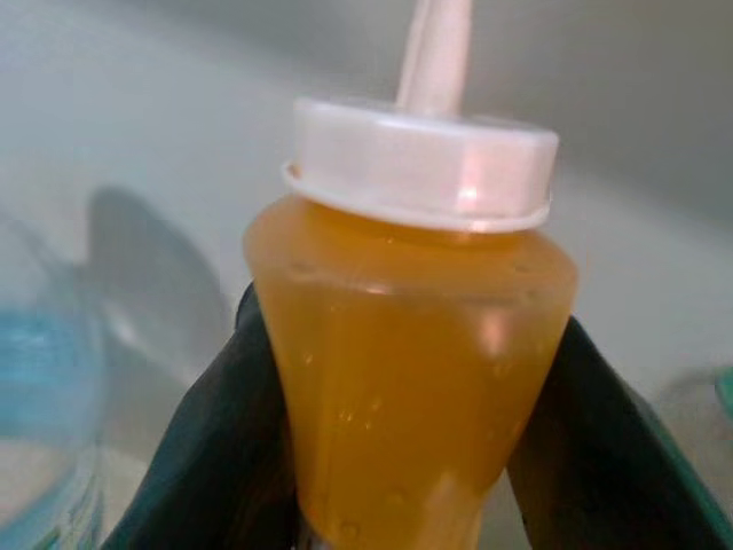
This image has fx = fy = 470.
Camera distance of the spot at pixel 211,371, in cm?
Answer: About 6 cm.
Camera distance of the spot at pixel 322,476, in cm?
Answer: About 6 cm.
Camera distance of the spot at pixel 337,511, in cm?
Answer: About 6 cm.
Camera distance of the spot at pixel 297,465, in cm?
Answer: About 6 cm.
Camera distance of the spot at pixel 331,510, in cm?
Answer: About 6 cm.
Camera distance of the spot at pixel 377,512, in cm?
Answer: About 6 cm.
